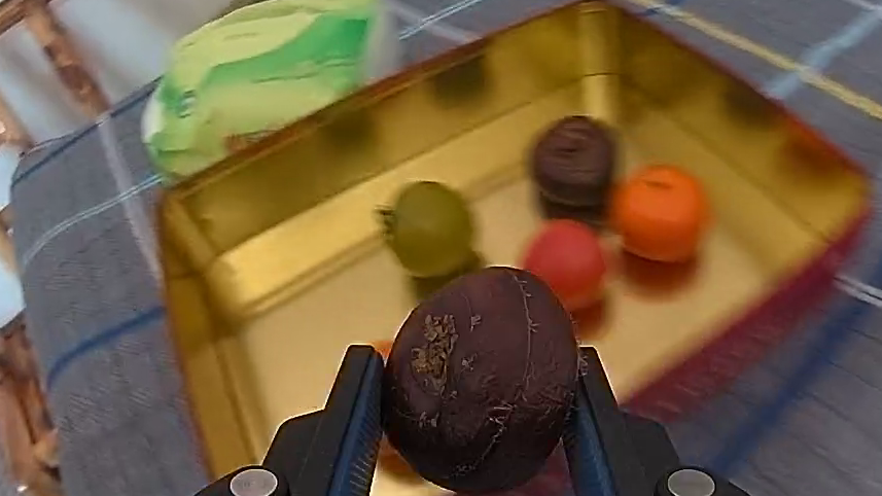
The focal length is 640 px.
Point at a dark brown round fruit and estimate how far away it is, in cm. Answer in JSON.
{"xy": [482, 392], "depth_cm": 10.1}
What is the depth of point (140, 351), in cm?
25.4
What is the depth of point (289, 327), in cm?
25.4
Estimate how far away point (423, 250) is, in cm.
23.9
